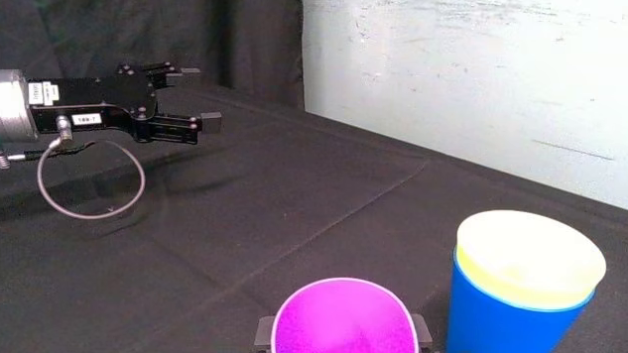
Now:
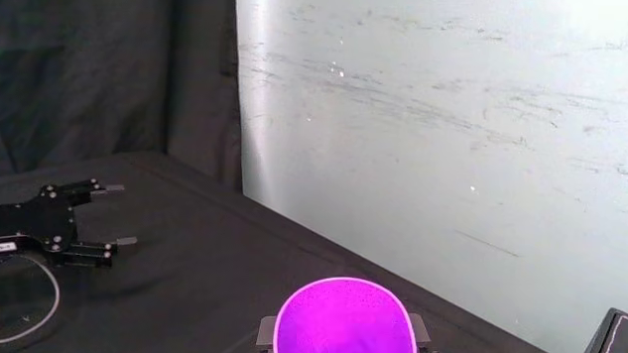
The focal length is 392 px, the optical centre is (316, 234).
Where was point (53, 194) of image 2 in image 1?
[130, 72]
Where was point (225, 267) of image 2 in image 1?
[301, 165]
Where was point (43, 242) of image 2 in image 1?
[128, 111]
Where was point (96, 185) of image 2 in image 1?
[171, 68]
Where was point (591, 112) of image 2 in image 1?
out of view
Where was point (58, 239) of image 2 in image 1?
[142, 109]
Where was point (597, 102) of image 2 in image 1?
out of view
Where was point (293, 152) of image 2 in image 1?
[345, 80]
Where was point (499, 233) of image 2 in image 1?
[588, 135]
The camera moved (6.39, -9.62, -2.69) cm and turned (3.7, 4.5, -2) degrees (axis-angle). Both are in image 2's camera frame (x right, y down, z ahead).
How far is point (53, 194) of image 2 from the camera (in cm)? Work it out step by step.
In image 1: (130, 72)
Lens distortion: small
Corrected for the turn = (130, 72) rotated by (-3.7, -4.5, 2) degrees = (102, 88)
Shift in y = 88 - 194 = -106 px
Pixels from centre = 88 - 234 = -146 px
Depth = (focal length * move down - pixels from centre * move ahead) / shift = (392 * (-9.62) - (-146) * (-2.69)) / (-106) = (-3771.04 - 392.74) / (-106) = -4163.78 / (-106) = 39.3 cm
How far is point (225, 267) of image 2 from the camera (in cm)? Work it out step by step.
In image 1: (301, 165)
Lens distortion: small
Corrected for the turn = (301, 165) rotated by (-3.7, -4.5, 2) degrees = (272, 190)
Shift in y = 190 - 267 = -77 px
Pixels from centre = 190 - 234 = -44 px
Depth = (focal length * move down - pixels from centre * move ahead) / shift = (392 * (-9.62) - (-44) * (-2.69)) / (-77) = (-3771.04 - 118.36) / (-77) = -3889.4 / (-77) = 50.5 cm
